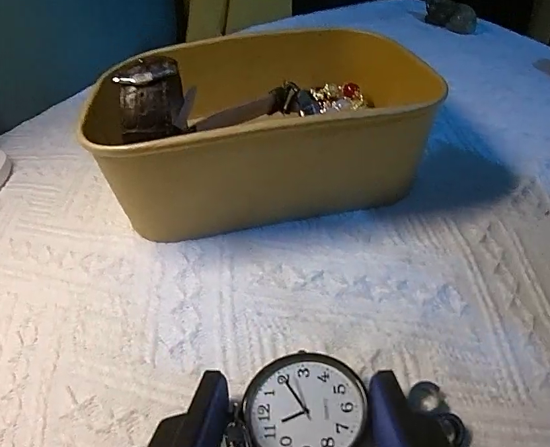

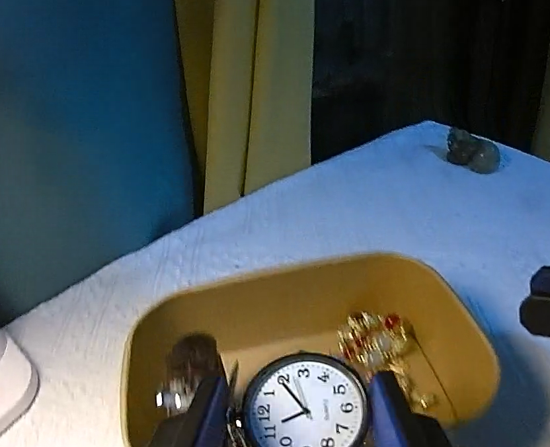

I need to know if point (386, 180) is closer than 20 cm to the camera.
Nope
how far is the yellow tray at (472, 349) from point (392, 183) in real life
26.7 cm
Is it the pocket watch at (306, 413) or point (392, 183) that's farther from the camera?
Point (392, 183)
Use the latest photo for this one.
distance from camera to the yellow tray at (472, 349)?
17.1 cm
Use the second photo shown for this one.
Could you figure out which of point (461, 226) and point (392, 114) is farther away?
Point (392, 114)
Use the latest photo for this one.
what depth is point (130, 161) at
33.0 cm
